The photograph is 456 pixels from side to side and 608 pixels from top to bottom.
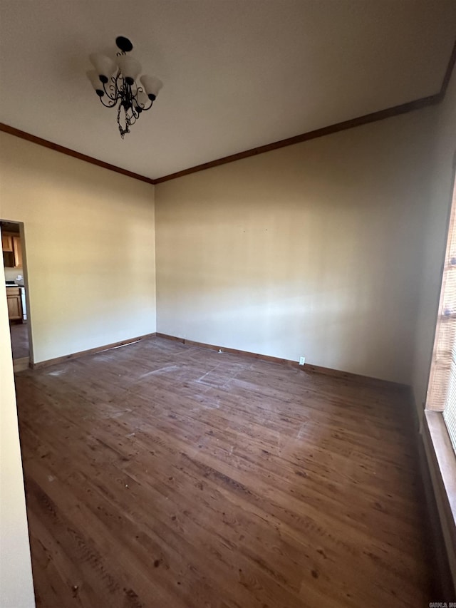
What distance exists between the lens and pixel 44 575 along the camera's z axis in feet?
3.66

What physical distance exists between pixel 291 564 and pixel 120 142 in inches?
177

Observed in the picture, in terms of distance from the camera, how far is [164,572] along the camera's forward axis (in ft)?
3.73

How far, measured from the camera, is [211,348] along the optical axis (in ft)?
14.4

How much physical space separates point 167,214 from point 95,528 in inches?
180

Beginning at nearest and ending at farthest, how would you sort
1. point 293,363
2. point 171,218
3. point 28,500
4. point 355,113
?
1. point 28,500
2. point 355,113
3. point 293,363
4. point 171,218

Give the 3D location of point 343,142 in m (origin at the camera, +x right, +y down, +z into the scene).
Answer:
(1.42, -2.00, 2.98)

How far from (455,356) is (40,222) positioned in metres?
4.65

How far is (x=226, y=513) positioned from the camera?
4.65ft

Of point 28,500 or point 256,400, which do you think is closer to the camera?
point 28,500

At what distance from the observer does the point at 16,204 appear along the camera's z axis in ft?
10.1

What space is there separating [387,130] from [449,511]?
11.3 ft

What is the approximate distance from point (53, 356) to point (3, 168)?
8.31 feet

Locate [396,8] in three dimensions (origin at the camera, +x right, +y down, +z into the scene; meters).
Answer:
(1.14, -1.99, 1.63)

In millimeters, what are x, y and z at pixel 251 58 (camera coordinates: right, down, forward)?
(199, -2048, 2014)

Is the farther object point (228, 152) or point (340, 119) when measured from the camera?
point (228, 152)

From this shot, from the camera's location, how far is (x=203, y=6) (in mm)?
1614

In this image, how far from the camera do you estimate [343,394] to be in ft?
9.20

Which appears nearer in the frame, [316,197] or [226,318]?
[316,197]

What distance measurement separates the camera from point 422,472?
1.67 meters

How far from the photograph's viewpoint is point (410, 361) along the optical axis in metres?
2.81

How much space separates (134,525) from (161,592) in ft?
1.18

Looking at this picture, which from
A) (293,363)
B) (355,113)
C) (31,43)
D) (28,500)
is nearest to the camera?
(28,500)
